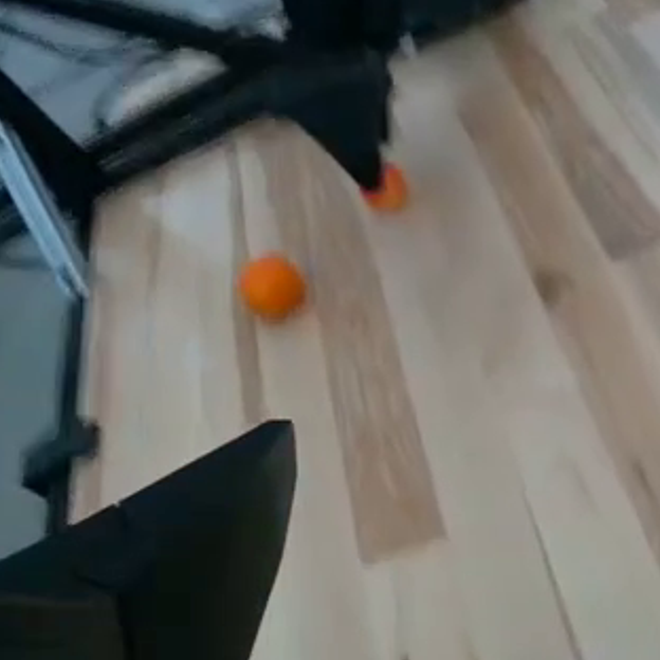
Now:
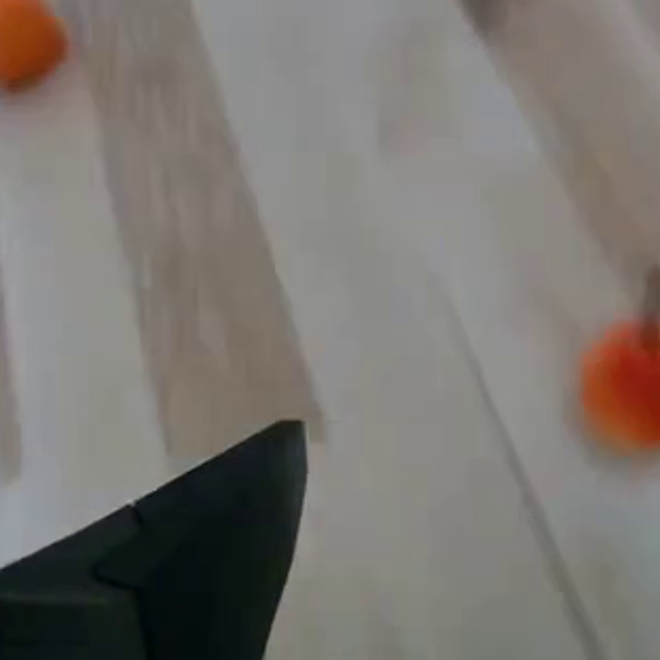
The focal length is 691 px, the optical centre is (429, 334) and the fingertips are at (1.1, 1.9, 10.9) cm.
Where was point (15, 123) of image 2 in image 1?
[276, 342]
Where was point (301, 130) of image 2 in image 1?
[440, 359]
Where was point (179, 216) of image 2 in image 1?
[368, 406]
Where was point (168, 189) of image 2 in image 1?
[362, 387]
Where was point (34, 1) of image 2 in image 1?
[293, 273]
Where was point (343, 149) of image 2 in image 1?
[464, 373]
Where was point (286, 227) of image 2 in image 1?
[429, 418]
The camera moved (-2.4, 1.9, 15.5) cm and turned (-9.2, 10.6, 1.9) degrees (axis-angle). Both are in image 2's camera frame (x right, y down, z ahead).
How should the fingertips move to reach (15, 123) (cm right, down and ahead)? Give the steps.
Match in image 1: (276, 342)
Lens distortion: small
Corrected for the turn = (276, 342) rotated by (9.2, -10.6, -1.9) degrees = (130, 235)
Parallax in x = 130 - 15 = 115 px
Pixels from centre = 130 - 429 = -299 px
Depth = (focal length × move right - pixels from centre × move ahead) / parallax = (691 × (-2.4) - (-299) × 15.5) / 115 = (-1658.4 - (-4634.5)) / 115 = 2976.1 / 115 = 25.9 cm
Right of the camera ≈ -15.7 cm
Down from the camera ≈ -8.0 cm
From the fingertips = (right, down, depth) - fingertips = (-15.7, -8.0, 25.9) - (1.1, 1.9, 10.9) = (-16.8, -9.9, 15.0) cm
Between the fingers? no
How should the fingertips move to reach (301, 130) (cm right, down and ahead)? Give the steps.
Match in image 1: (440, 359)
Lens distortion: small
Corrected for the turn = (440, 359) rotated by (9.2, -10.6, -1.9) degrees = (309, 249)
Parallax in y = 249 - 130 = 119 px
Pixels from centre = 249 - 334 = -85 px
Depth = (focal length × move down - pixels from centre × move ahead) / parallax = (691 × 1.9 - (-85) × 15.5) / 119 = (1312.9 - (-1317.5)) / 119 = 2630.4 / 119 = 22.1 cm
Right of the camera = (x - centre x) × depth / focal length = (301 - 429) × 22.1 / 691 = -4.1 cm
Down from the camera = (y - centre y) × depth / focal length = (130 - 334) × 22.1 / 691 = -6.5 cm
From the fingertips = (right, down, depth) - fingertips = (-4.1, -6.5, 22.1) - (1.1, 1.9, 10.9) = (-5.2, -8.4, 11.2) cm
Between the fingers? no
